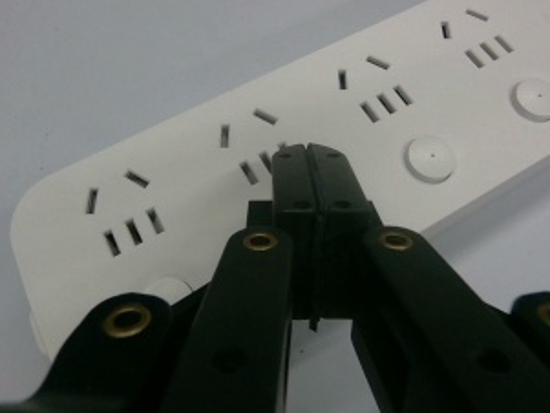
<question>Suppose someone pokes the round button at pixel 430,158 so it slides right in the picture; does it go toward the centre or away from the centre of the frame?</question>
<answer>Away from the centre</answer>
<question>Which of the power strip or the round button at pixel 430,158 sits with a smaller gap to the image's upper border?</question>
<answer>The power strip</answer>
